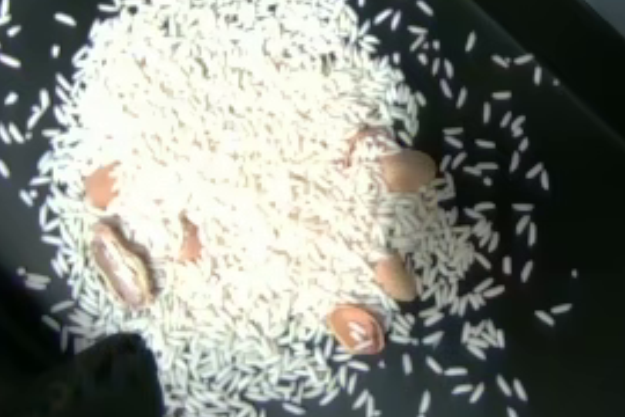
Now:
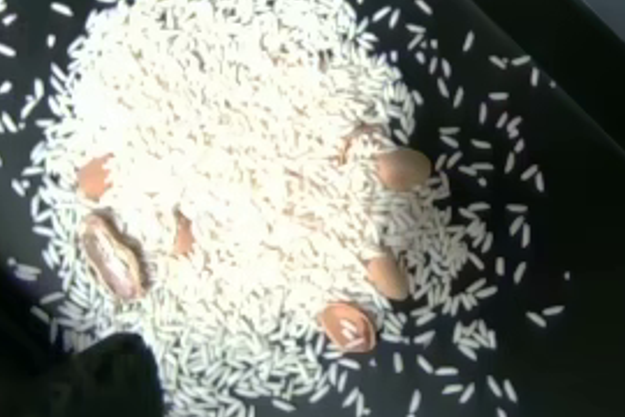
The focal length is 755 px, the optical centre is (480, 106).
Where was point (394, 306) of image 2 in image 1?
[402, 308]
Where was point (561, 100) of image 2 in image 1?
[564, 98]
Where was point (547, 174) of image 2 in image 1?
[552, 173]
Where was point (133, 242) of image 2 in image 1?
[140, 249]
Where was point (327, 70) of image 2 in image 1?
[330, 74]
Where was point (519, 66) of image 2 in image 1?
[522, 64]
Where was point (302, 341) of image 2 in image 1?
[311, 344]
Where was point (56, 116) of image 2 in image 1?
[62, 126]
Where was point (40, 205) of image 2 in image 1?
[48, 214]
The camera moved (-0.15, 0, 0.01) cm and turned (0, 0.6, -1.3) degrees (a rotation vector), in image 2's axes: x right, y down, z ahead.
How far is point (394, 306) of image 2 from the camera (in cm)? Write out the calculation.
Same point in image 1: (402, 308)
Lens distortion: small
Corrected for the turn = (402, 308) rotated by (0, -0.6, 1.3) degrees = (389, 306)
Shift in x = 389 - 394 = -5 px, too small to triangulate
Depth ≈ 22.9 cm
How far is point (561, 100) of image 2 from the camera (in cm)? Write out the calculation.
Same point in image 1: (564, 98)
Lens distortion: small
Corrected for the turn = (564, 98) rotated by (0, -0.6, 1.3) degrees = (556, 100)
Shift in x = 556 - 561 = -5 px, too small to triangulate
Depth ≈ 25.0 cm
